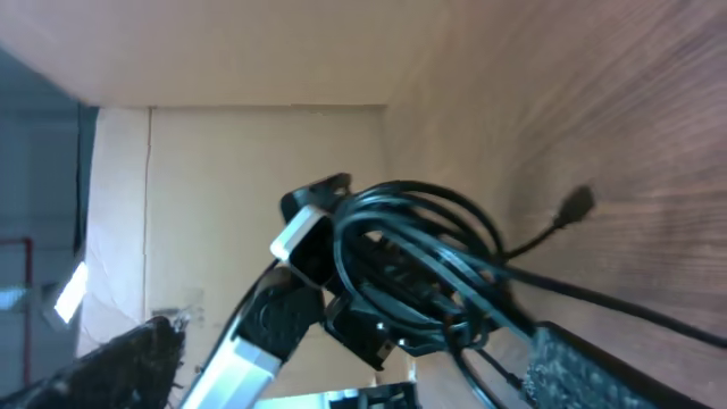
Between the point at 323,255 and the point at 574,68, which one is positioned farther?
the point at 574,68

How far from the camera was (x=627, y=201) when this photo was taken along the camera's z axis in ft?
0.938

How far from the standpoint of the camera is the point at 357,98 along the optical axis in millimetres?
954

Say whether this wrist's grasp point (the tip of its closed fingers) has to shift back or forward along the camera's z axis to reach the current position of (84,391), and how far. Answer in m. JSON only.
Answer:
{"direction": "back", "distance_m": 0.033}

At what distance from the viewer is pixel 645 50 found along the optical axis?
26.3 centimetres

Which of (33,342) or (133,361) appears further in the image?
(33,342)

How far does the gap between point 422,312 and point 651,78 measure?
0.235 meters

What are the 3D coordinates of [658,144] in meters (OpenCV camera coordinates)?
(0.211, -0.041, 0.258)

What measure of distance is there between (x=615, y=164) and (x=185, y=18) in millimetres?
636

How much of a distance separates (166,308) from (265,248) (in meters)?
0.268

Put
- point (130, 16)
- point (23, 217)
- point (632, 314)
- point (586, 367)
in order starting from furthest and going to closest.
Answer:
1. point (23, 217)
2. point (130, 16)
3. point (632, 314)
4. point (586, 367)

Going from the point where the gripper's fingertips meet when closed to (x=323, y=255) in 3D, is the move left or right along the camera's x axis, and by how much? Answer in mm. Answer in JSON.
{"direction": "left", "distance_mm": 25}

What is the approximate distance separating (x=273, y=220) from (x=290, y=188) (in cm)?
9.9

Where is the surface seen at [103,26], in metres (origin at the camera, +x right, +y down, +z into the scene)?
(-0.422, -0.290, 0.601)

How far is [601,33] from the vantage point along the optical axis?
0.299 metres

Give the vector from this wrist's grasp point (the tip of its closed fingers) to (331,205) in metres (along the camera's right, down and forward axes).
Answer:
(-0.026, -0.033, 0.233)

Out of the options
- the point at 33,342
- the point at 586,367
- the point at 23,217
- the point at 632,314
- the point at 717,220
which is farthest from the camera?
the point at 23,217

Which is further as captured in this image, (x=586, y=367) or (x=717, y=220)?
(x=717, y=220)

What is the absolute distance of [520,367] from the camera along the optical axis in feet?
1.464

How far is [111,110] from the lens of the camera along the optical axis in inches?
35.75

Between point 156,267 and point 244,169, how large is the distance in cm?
32.0

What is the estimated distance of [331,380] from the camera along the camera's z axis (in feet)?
2.890

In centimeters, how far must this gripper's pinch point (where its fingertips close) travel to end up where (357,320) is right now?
16.9

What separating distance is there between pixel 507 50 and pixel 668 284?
11.64 inches

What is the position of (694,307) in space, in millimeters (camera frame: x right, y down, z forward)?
(222, 70, 243)

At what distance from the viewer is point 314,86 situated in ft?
2.880

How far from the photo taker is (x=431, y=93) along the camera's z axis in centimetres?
67.1
